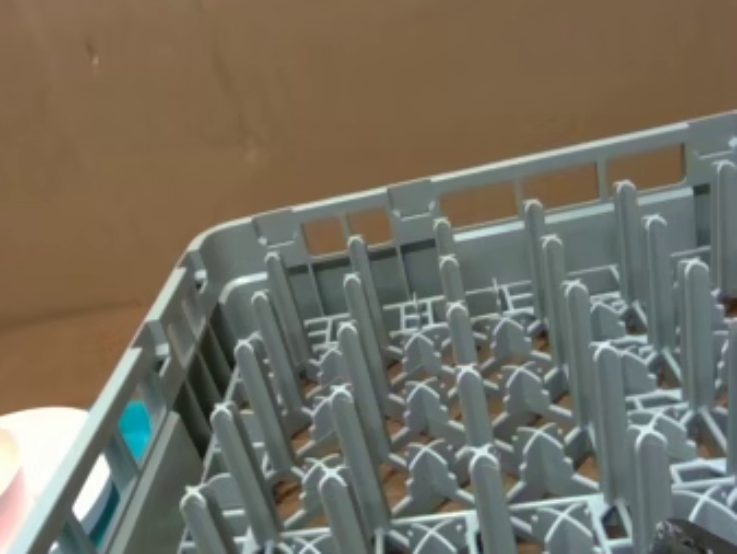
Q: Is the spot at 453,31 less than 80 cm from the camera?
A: yes
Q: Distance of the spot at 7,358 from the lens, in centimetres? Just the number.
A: 63.1
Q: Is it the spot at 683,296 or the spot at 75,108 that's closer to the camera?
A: spot at 683,296
